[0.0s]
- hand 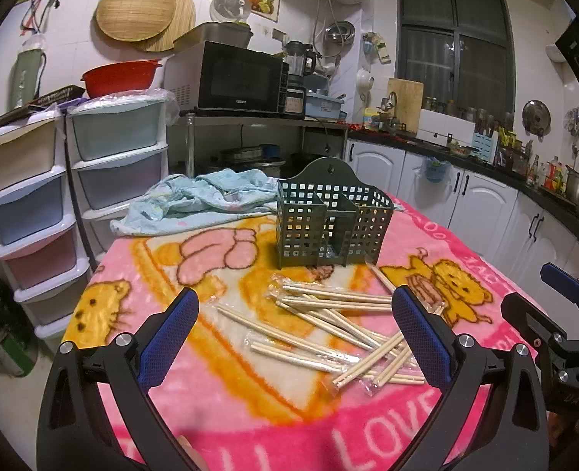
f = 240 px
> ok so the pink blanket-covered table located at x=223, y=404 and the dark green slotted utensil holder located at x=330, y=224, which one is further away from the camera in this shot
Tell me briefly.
I think the dark green slotted utensil holder.
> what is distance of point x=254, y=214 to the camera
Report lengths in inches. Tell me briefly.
About 20.5 in from the camera.
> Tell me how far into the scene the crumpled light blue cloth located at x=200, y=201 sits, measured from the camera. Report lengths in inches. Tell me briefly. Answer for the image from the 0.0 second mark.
19.6 in or so.
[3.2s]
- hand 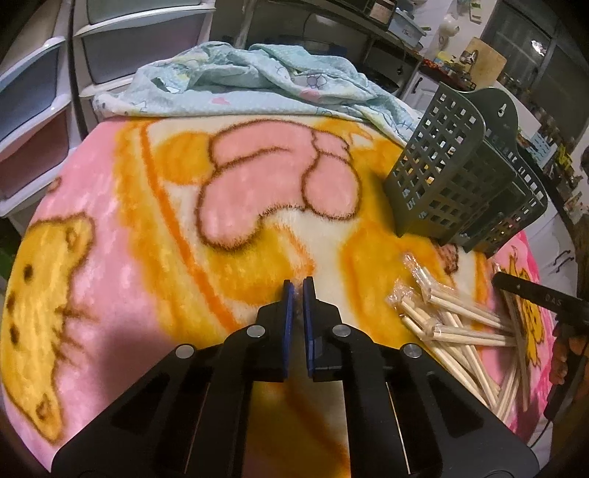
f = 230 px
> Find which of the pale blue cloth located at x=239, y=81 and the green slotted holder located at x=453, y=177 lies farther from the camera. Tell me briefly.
It's the pale blue cloth.
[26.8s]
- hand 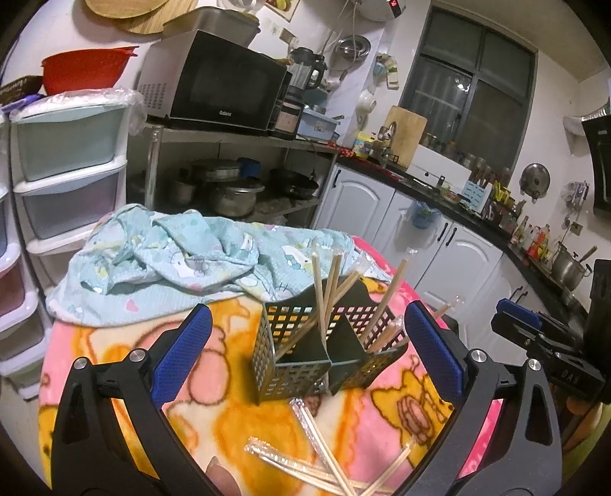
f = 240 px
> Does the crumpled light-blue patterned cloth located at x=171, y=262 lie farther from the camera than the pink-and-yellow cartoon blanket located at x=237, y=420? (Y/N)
Y
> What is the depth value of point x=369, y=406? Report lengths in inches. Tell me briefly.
Looks like 10.9 in.
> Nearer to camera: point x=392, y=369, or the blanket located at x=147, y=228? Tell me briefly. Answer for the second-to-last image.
Point x=392, y=369 is closer to the camera.
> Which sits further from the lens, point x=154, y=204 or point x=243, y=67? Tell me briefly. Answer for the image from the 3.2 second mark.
Point x=243, y=67 sits farther back.
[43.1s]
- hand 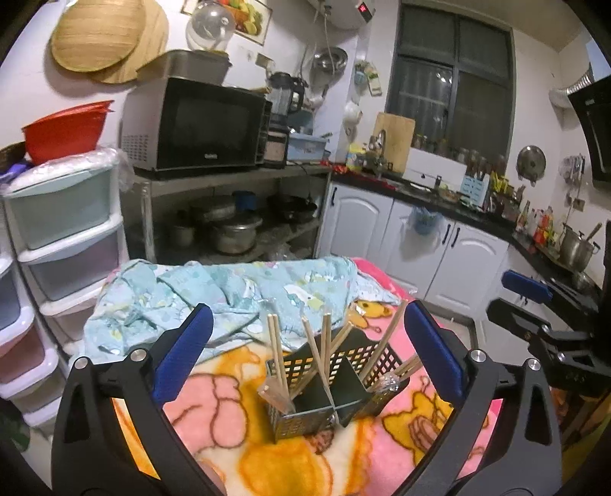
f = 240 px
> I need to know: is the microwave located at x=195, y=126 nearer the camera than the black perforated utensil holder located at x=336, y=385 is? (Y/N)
N
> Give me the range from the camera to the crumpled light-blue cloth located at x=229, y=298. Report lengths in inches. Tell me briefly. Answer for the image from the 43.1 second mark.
Approximately 16.9 in.
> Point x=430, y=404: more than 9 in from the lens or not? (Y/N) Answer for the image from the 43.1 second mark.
Y
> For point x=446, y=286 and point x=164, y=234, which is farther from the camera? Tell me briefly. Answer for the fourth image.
Point x=446, y=286 is deeper.
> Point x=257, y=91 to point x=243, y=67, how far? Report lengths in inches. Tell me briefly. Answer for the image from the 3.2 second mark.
I'd say 1.6 in.
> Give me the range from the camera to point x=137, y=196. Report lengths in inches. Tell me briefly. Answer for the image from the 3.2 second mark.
Approximately 5.1 in.
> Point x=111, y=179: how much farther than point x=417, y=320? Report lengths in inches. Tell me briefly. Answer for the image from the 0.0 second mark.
Close to 19.2 in.
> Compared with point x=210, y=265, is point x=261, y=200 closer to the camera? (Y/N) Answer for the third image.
N
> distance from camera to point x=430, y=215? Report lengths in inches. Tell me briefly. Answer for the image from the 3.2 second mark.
Approximately 6.5 in.
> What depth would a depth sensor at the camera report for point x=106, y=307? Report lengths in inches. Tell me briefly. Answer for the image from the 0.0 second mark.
Approximately 9.3 in.
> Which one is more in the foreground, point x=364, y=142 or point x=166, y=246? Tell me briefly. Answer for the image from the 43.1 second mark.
Point x=166, y=246 is closer.
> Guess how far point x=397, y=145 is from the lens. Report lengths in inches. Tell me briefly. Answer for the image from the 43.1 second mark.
About 66.0 in.
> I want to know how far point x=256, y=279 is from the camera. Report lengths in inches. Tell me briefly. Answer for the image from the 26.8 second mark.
Looks like 16.7 in.
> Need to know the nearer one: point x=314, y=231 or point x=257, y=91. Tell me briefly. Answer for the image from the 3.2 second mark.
Pretty sure it's point x=314, y=231.
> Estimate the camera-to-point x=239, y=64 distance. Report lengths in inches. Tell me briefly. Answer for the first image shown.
About 27.3 in.
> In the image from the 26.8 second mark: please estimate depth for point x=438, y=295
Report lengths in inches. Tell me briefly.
The depth is 54.3 in.
